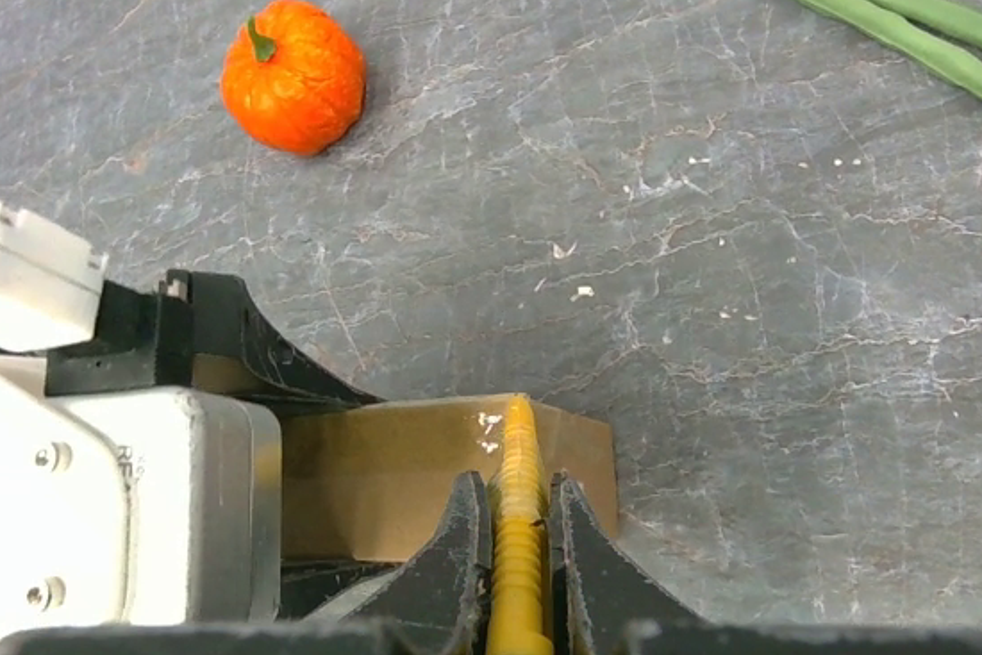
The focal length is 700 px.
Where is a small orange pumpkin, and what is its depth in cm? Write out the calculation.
Position in the image: (293, 79)
Edge pixels: (244, 129), (342, 31)
Size in pixels = sqrt((342 - 244)^2 + (129 - 31)^2) = 139 px
True size: about 7.4 cm
Depth = focal length * true size / size in pixels = 700 * 7.4 / 139 = 37.3 cm
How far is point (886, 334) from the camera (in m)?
0.265
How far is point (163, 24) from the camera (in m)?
0.493
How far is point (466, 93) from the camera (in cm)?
36.9
